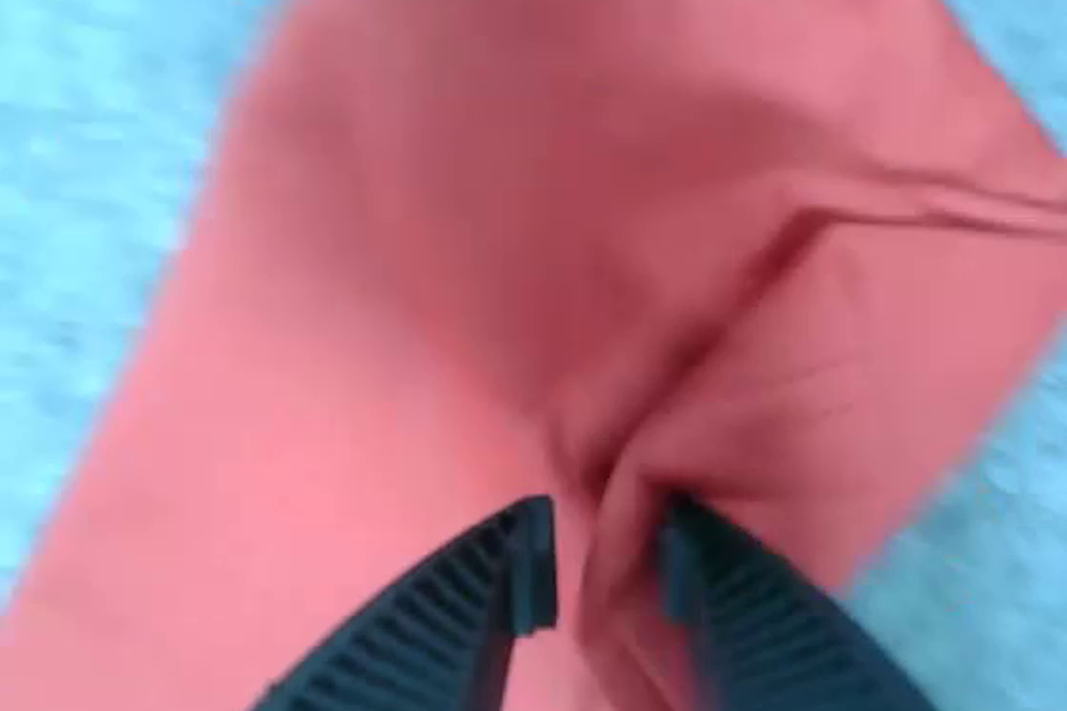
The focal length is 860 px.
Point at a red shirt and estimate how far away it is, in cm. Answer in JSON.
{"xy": [570, 199], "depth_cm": 14.5}
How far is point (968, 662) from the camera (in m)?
0.16
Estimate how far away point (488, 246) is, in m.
0.15
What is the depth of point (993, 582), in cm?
16.0
